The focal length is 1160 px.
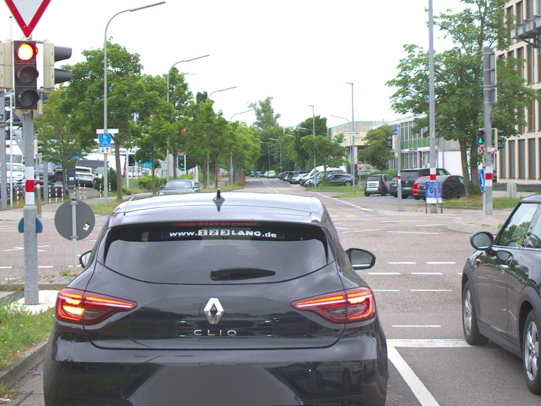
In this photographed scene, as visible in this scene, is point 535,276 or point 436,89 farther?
point 436,89

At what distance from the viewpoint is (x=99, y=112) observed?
186 ft

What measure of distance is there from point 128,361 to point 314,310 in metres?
0.91

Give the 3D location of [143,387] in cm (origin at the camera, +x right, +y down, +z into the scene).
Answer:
(-58, 84, 529)

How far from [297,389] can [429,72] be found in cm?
5271

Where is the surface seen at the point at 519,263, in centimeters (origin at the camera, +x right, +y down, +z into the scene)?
(166, 40, 774)

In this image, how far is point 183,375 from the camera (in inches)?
210

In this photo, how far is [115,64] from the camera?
2192 inches

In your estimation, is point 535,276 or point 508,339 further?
point 508,339

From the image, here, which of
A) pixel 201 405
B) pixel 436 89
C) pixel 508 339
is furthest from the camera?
pixel 436 89

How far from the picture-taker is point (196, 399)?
210 inches

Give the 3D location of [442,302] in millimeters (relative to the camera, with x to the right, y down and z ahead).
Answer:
(2159, 1246, 14580)

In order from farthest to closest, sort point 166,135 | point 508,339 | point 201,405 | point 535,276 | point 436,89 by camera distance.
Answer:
1. point 166,135
2. point 436,89
3. point 508,339
4. point 535,276
5. point 201,405

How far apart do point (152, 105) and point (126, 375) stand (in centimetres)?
4976

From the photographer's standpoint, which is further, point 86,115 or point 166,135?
point 166,135

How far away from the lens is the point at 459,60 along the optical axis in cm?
5651

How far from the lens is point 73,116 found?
66.5 metres

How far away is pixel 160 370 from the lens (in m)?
5.33

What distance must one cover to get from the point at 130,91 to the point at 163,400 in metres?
50.2

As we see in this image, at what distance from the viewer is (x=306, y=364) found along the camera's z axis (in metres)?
5.40

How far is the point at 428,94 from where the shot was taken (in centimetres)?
5717

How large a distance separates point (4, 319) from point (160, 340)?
5.91 metres

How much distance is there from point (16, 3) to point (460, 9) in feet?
161
